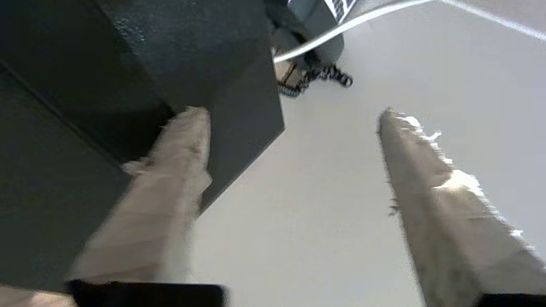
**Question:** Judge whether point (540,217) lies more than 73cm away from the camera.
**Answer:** No.

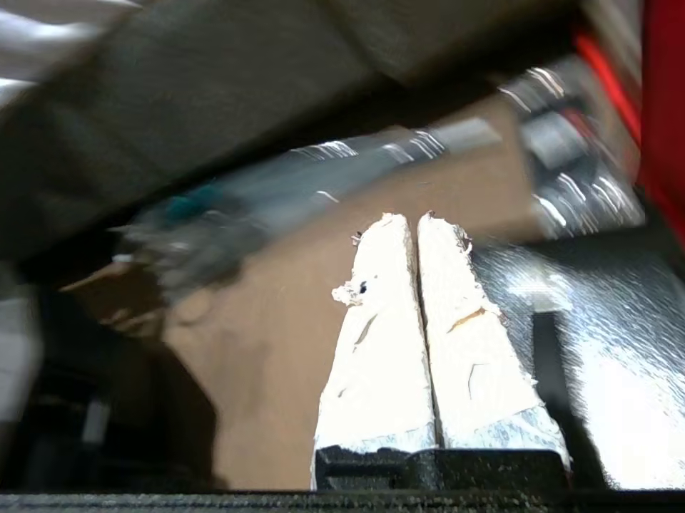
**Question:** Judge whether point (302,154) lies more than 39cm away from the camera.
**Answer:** Yes.

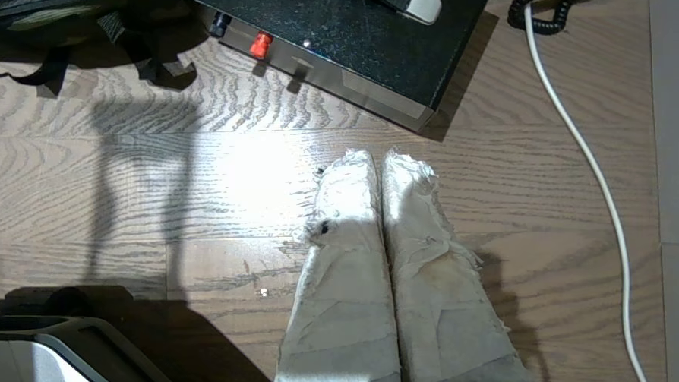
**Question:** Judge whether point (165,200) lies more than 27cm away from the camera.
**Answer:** Yes.

